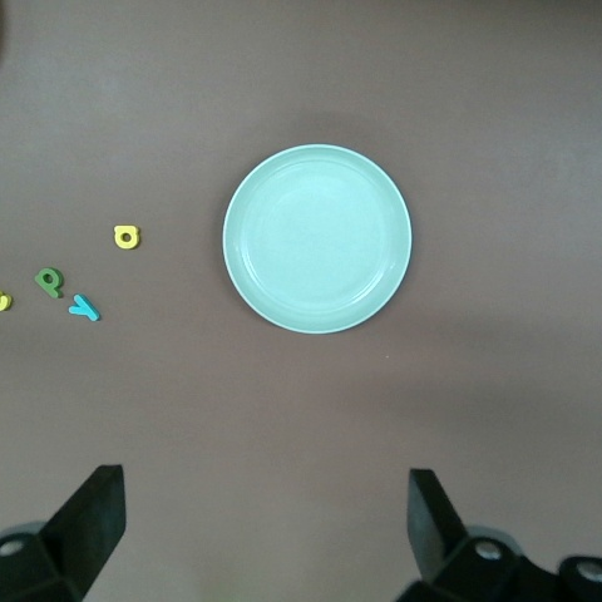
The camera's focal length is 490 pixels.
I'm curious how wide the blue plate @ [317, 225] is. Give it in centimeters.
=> Approx. 19.8cm.
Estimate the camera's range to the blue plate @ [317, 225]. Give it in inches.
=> Approx. 20.7in.
